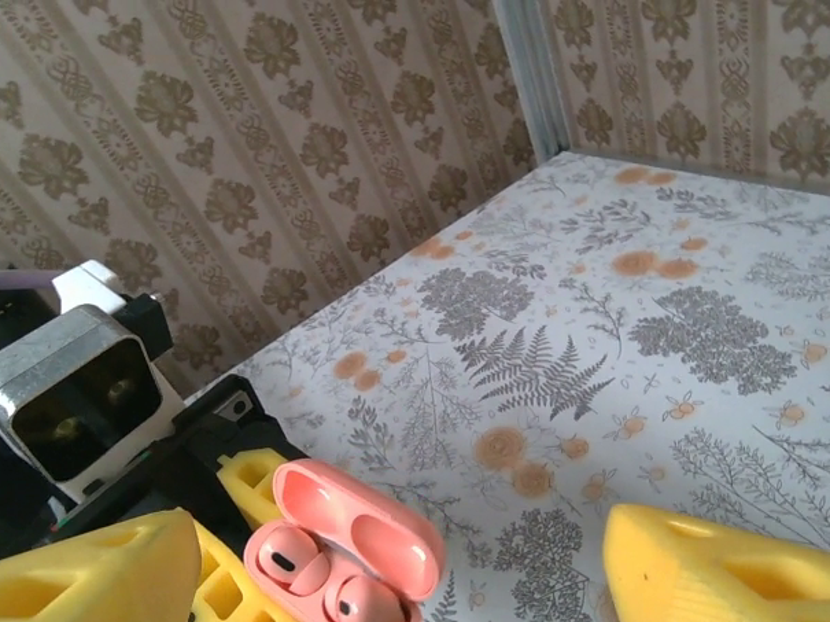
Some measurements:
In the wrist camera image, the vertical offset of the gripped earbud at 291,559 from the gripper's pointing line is 5.2 cm down.
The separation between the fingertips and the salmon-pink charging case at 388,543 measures 5.9 cm.
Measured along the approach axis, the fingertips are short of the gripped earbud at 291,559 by 4.0 cm.
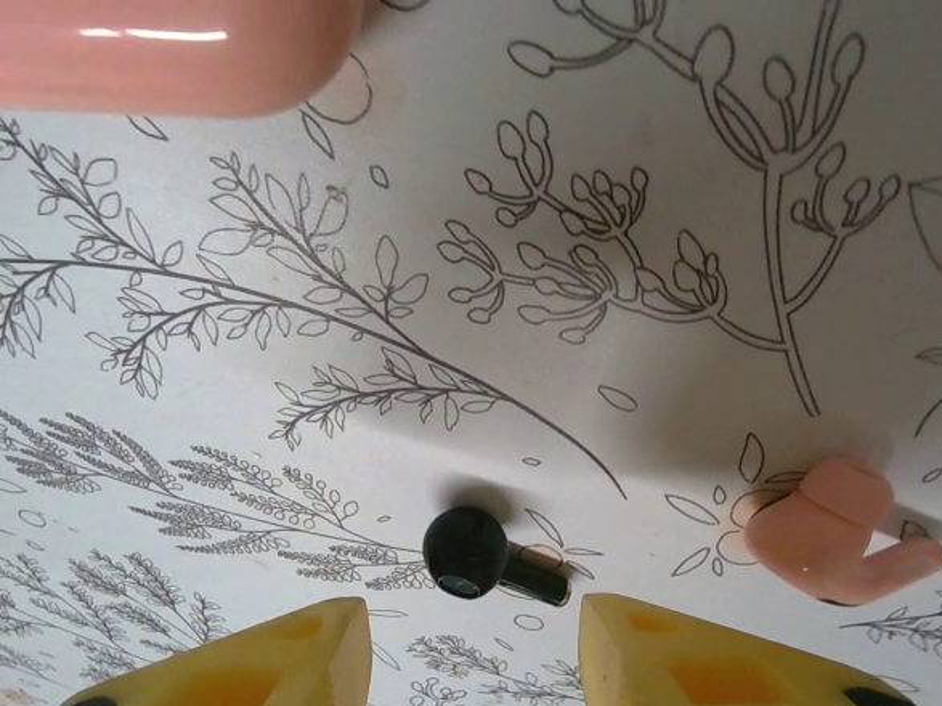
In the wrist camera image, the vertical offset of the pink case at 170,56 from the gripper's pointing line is 7.5 cm up.
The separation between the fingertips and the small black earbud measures 1.7 cm.
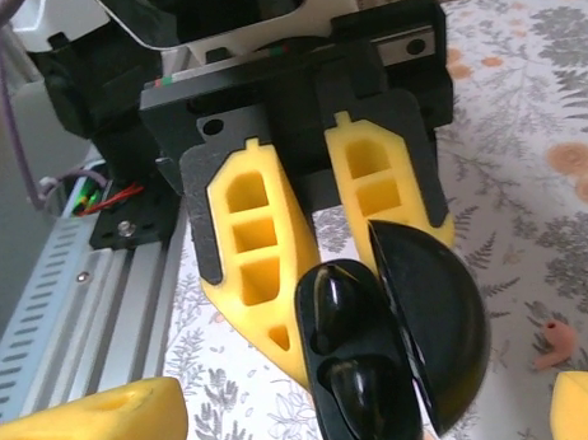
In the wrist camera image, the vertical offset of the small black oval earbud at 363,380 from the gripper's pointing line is 0.1 cm up.
